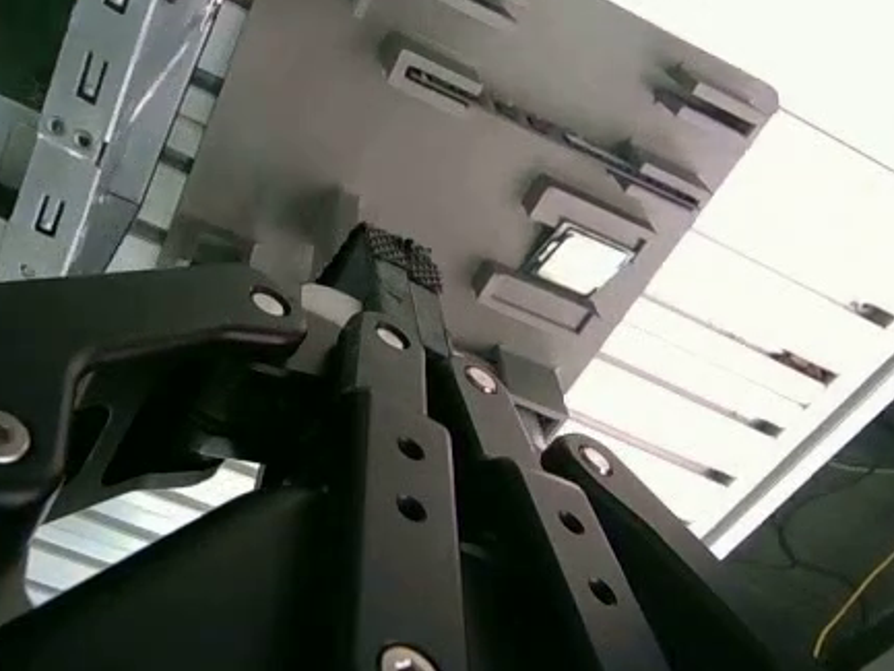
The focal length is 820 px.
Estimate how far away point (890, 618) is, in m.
1.717
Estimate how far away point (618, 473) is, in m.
0.122
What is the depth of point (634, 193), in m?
0.344
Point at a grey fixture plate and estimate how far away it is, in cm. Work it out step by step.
Position in the image: (312, 131)
Endpoints: (233, 54), (693, 216)
Apparent span = √((693 − 233)² + (216 − 54)²) = 488 px
Physical span ≈ 21.6 cm
Distance = focal length × physical span / apparent span = 820 × 21.6 / 488 = 36.3 cm
